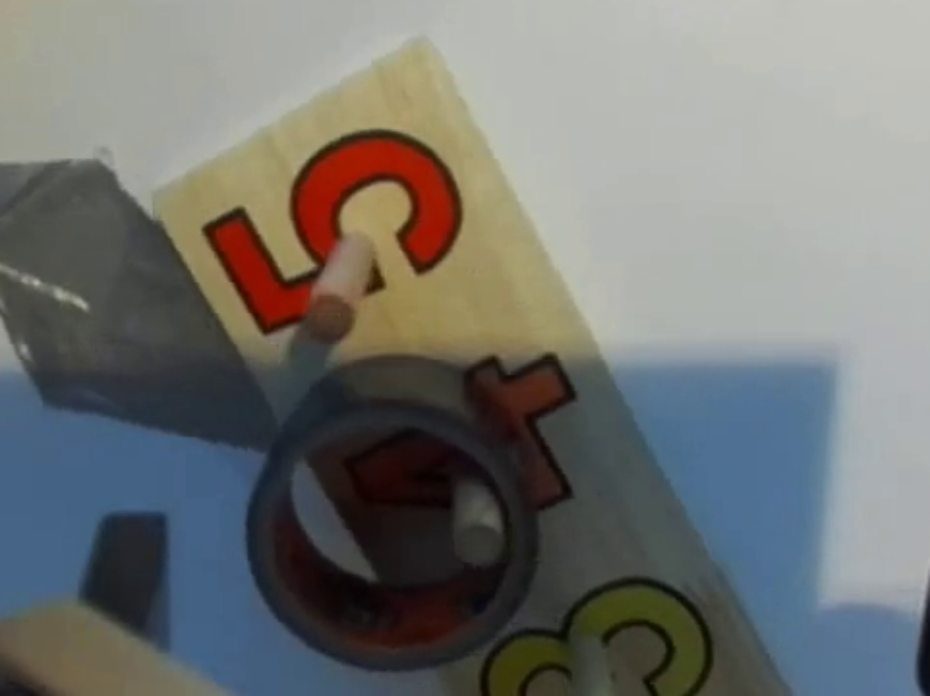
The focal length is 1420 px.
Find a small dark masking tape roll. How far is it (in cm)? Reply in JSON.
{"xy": [403, 617], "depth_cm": 23.6}
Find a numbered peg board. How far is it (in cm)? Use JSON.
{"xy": [368, 163], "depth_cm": 23.4}
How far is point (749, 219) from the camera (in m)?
0.236
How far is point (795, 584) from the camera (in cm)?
25.2
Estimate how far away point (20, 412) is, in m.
0.263
